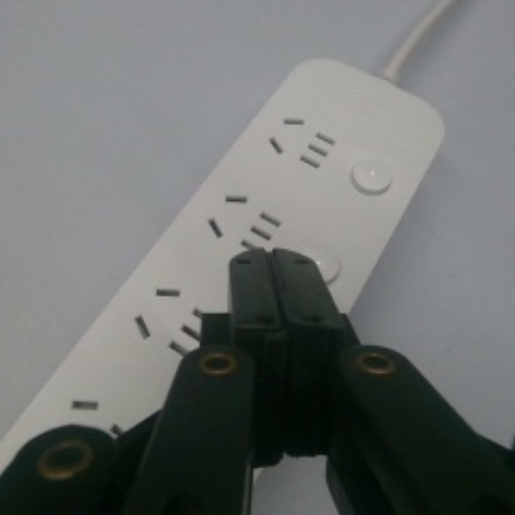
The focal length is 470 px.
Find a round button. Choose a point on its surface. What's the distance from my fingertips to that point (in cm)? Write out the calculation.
Where the fingertips would meet: pixel (255, 284), depth ≈ 11.2 cm
Round button: pixel (372, 172), depth ≈ 17.1 cm
Forward = object depth - fingertip depth = 17.1 - 11.2 = 5.9 cm
Right of the fingertips ≈ 4.8 cm
Down from the fingertips ≈ -3.7 cm
Distance = sqrt(forward^2 + right^2 + down^2) = sqrt(5.9^2 + 4.8^2 + (-3.7)^2) = 8.5 cm
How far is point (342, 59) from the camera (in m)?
0.239
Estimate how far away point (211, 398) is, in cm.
6.4
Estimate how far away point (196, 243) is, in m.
0.160
